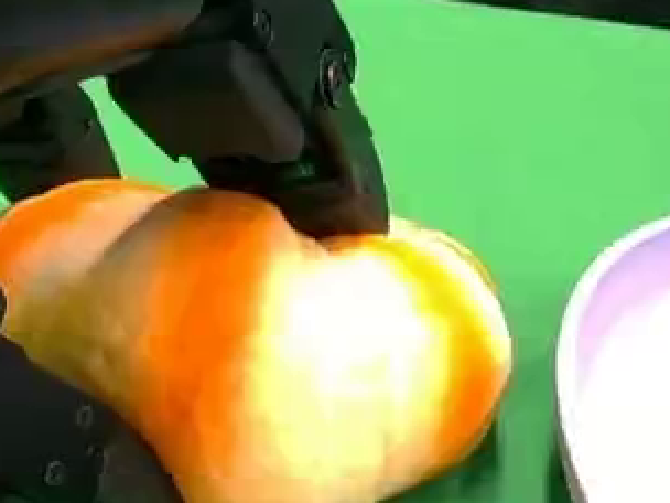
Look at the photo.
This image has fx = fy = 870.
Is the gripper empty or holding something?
It is holding something between its black fingers.
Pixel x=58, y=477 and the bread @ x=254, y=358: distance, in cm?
3.2 centimetres.
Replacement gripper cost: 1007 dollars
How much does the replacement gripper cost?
1007 dollars
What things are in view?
A black robotic gripper, an orange and cream bread-like item, and part of a pale round dish on a green surface.
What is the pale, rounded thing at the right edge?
Part of a plate or bowl
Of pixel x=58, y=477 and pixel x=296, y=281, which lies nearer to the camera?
Pixel x=58, y=477.
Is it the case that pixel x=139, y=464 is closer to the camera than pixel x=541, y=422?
Yes.
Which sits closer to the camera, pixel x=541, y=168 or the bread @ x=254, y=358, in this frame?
The bread @ x=254, y=358.
